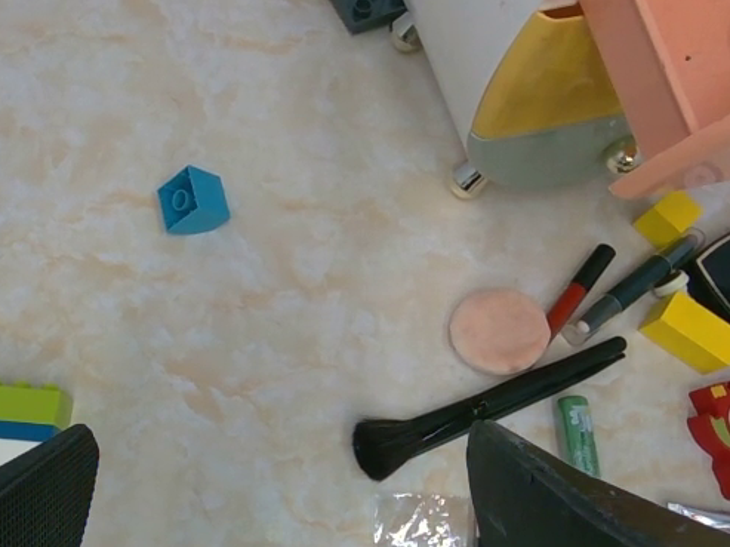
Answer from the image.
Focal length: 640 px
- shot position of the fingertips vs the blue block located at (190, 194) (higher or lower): lower
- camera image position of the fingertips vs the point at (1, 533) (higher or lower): higher
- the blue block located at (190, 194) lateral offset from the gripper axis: 5.7 cm to the left
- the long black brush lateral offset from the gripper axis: 6.3 cm to the right
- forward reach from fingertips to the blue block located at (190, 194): 25.0 cm
